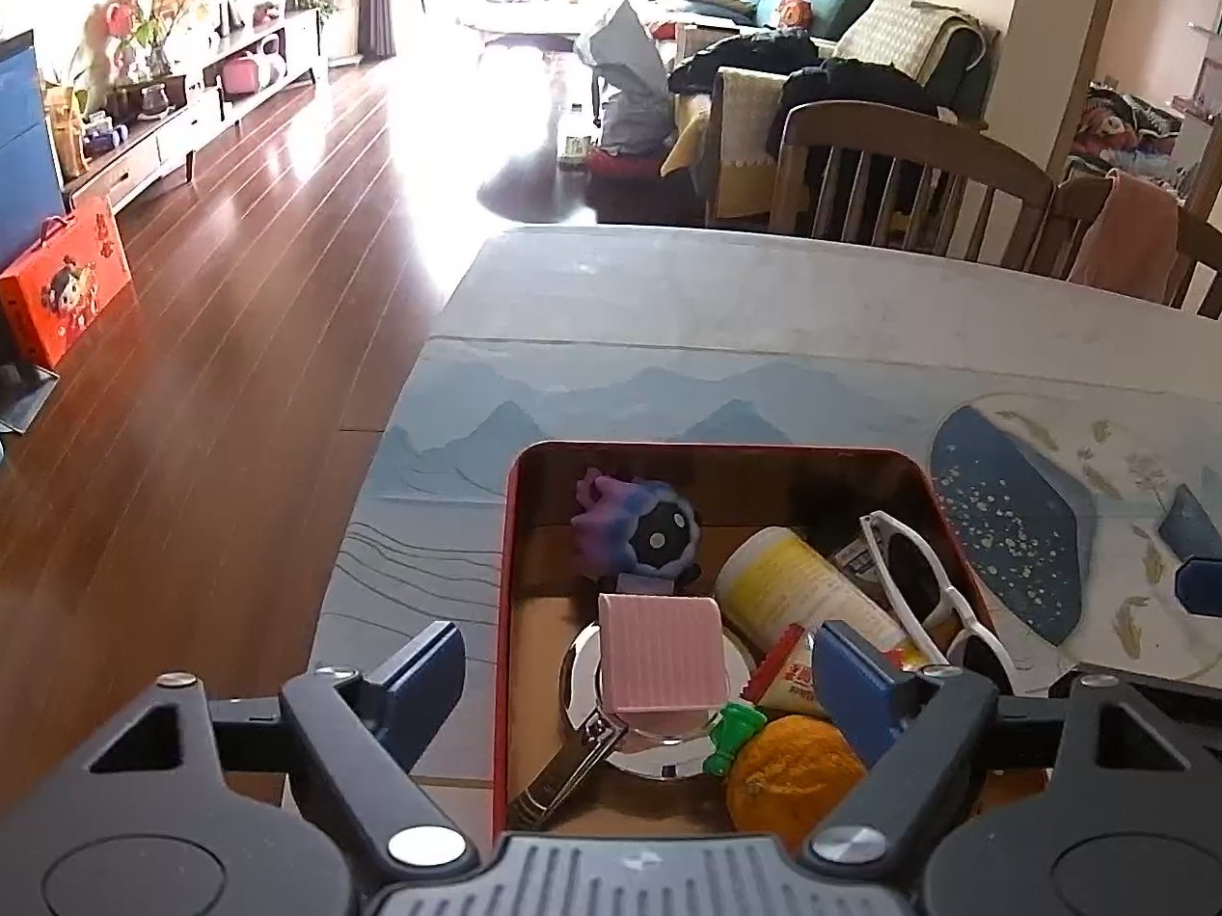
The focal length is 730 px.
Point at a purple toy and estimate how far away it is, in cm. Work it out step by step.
Pixel: (638, 530)
Edges: (571, 522), (698, 548)
Apparent size = sqrt((698 - 571)^2 + (548 - 522)^2) = 130 px
Actual size: about 5.2 cm
Depth = focal length * actual size / apparent size = 730 * 5.2 / 130 = 29.2 cm
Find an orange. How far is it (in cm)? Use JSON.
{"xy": [794, 773], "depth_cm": 20.7}
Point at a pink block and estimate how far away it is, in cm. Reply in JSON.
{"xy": [660, 647], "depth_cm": 23.8}
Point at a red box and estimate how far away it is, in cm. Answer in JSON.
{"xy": [55, 290], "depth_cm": 144.4}
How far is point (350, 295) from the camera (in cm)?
185.5
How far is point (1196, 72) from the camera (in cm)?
249.6
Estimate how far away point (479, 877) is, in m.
0.053
